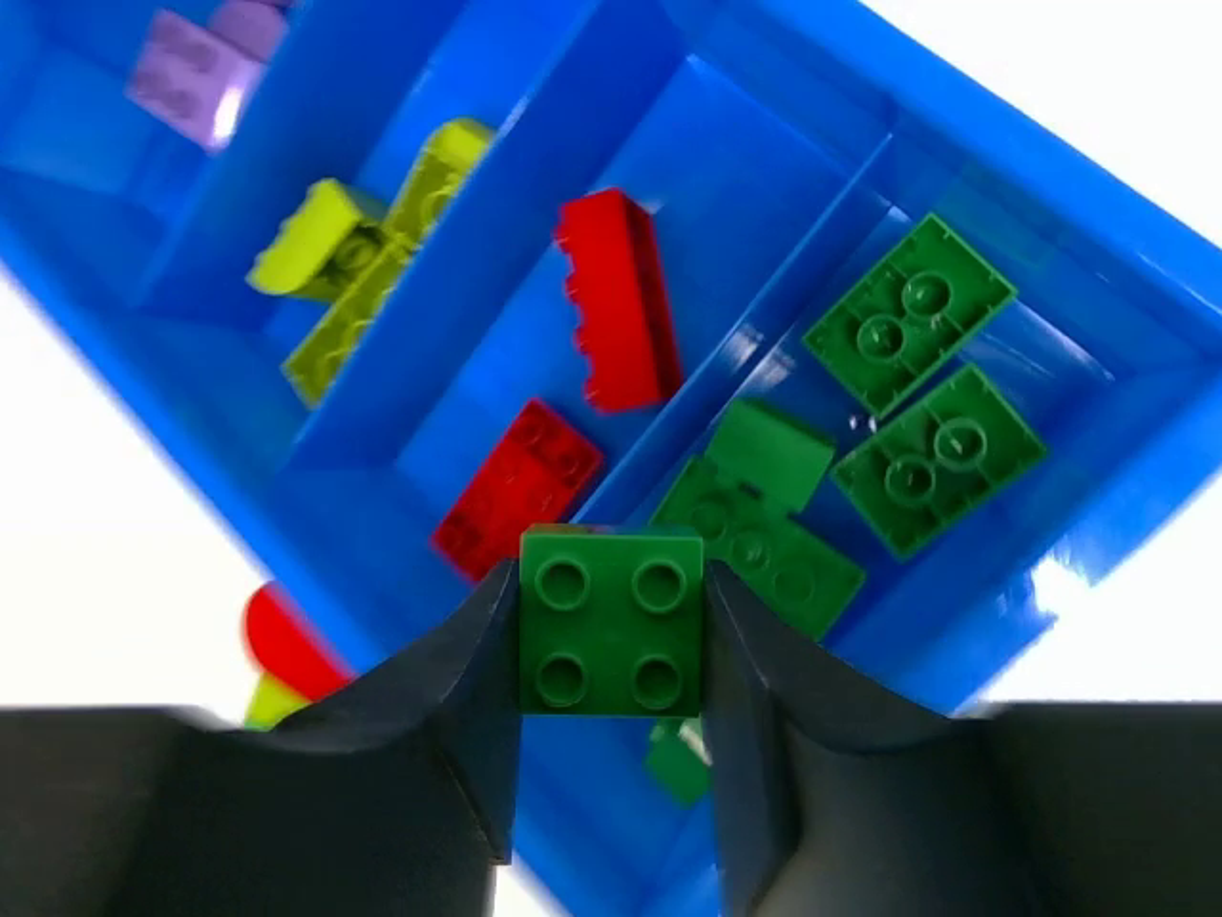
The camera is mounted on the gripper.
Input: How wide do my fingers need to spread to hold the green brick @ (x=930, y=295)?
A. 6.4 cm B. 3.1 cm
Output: B
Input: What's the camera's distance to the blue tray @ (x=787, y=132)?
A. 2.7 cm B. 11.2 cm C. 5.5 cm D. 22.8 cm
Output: D
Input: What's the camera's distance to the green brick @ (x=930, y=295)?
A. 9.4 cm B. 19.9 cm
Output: B
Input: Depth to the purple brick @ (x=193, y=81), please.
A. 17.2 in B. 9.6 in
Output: B
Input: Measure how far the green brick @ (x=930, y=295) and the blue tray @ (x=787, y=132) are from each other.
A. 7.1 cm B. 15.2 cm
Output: A
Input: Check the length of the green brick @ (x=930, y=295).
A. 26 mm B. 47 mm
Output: B
